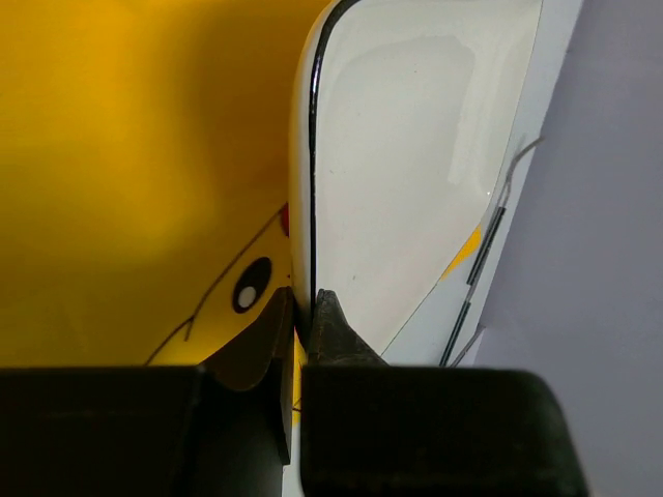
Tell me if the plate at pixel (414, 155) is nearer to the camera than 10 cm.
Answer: No
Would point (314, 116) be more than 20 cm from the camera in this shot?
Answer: No
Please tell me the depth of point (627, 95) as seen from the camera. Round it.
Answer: Approx. 54 cm
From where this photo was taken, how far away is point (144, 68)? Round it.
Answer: Approx. 12 cm
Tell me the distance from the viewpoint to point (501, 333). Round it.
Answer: Approx. 83 cm
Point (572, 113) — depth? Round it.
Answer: Approx. 59 cm
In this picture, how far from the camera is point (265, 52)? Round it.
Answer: Approx. 15 cm
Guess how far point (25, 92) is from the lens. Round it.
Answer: Approx. 10 cm
